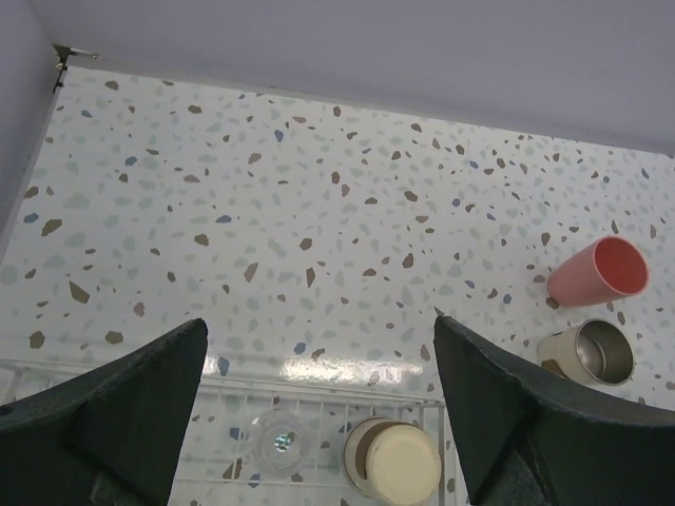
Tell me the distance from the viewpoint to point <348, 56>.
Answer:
58.4 centimetres.
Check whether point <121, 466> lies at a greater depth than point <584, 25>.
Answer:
No.
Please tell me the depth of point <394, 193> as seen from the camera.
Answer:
59.5 centimetres.
